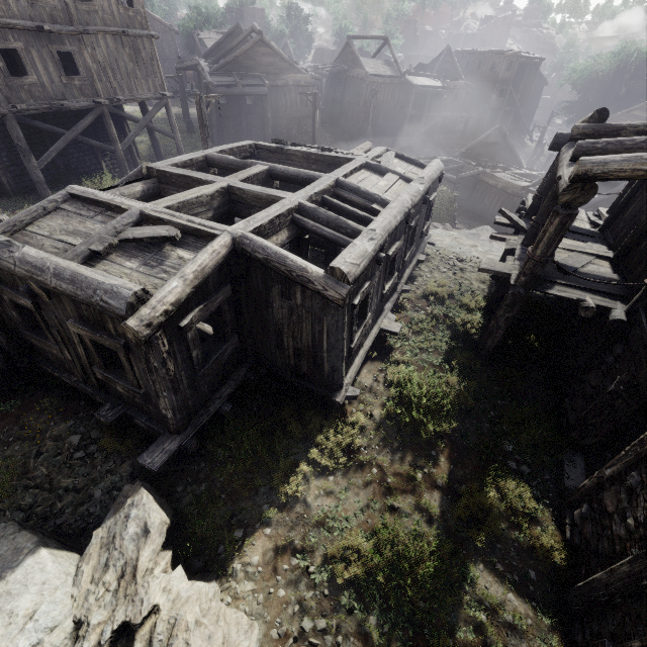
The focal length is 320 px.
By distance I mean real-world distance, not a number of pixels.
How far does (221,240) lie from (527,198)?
12.2 metres

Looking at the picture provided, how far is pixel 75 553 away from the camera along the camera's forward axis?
493 cm

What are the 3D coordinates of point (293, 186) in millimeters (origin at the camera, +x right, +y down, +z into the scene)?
(-1162, -5339, 12609)

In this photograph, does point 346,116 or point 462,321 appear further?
point 346,116

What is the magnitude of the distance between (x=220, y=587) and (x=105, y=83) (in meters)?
23.0

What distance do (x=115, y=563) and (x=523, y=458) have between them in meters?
7.44

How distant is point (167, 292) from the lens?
5039mm

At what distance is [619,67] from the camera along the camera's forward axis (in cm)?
4022

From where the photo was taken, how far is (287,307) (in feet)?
21.1

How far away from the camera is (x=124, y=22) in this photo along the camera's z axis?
17219mm

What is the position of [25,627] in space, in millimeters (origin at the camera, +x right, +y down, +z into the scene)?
(-3424, 3494, 3721)

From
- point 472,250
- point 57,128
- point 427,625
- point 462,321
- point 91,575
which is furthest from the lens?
point 57,128

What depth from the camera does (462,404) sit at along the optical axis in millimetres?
7762

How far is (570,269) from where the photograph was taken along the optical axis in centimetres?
779

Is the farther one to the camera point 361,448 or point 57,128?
point 57,128

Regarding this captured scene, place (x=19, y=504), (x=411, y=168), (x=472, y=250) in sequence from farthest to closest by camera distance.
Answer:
(x=472, y=250) → (x=411, y=168) → (x=19, y=504)

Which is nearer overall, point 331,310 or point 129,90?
point 331,310

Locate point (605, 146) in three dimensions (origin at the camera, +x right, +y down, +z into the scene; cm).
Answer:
(616, -388, 708)

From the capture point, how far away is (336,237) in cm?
728

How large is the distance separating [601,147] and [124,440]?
1185cm

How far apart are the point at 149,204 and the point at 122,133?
63.3 feet

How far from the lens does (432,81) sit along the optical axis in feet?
121

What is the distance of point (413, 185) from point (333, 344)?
578 cm
